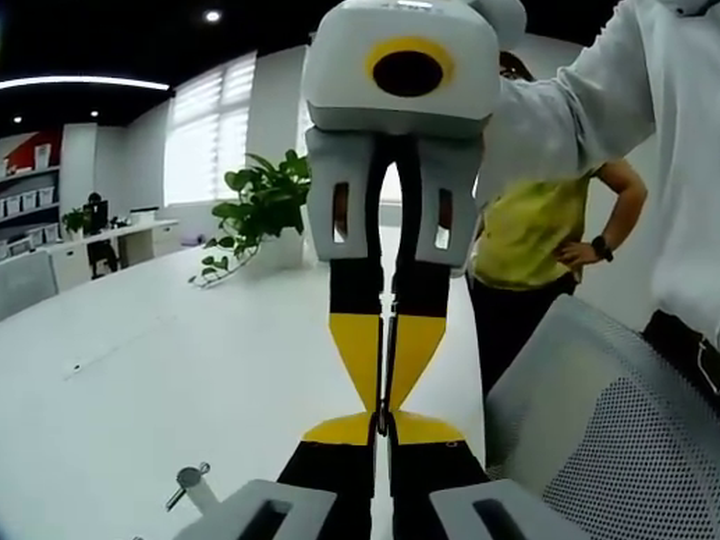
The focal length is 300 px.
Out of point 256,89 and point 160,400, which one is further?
point 256,89

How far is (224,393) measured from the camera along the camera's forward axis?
31.4 centimetres

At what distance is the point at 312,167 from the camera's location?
4.83 inches

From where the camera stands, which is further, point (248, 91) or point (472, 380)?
point (248, 91)

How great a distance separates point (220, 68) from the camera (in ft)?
9.01

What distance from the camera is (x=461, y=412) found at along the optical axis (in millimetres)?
291

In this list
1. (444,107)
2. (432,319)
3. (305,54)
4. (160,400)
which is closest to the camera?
(444,107)

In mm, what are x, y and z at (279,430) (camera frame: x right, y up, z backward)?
(-87, -166, -265)

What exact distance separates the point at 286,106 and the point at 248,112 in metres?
0.51

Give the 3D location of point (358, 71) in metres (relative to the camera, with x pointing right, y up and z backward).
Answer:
(-0.001, 0.063, -0.078)

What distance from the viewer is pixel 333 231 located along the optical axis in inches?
4.81

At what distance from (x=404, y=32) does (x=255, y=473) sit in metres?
0.31

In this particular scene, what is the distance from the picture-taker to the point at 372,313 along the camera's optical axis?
11.7 centimetres

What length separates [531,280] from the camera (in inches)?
27.10

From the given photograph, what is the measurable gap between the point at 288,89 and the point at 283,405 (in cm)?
295.1

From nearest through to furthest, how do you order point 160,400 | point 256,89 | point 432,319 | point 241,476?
point 432,319
point 241,476
point 160,400
point 256,89

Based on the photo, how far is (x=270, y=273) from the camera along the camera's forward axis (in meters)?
0.83

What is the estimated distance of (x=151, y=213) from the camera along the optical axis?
116.83 inches

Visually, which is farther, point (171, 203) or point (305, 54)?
point (171, 203)

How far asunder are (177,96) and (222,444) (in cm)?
463.4

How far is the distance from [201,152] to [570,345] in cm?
391.2

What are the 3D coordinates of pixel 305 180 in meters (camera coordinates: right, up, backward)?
(-0.163, 0.267, -0.836)
